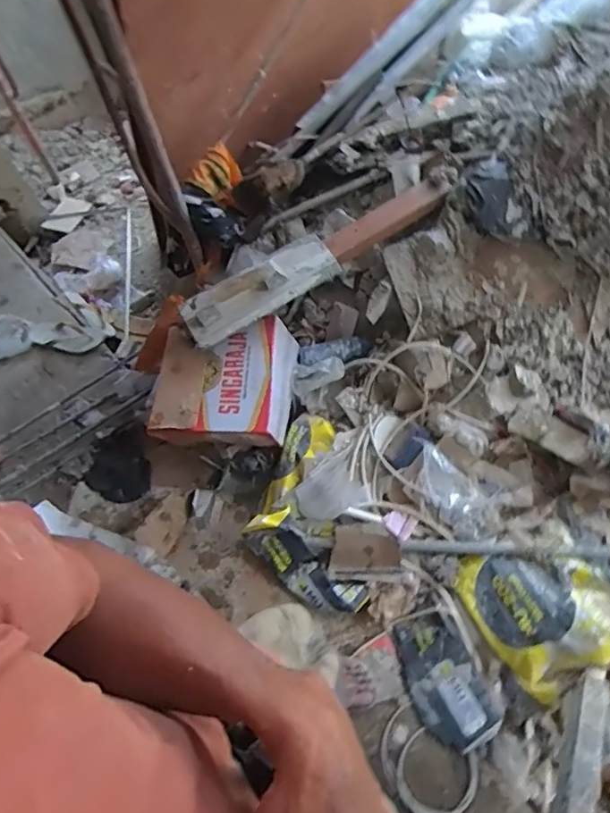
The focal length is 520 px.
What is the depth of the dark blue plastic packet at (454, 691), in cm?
123.1
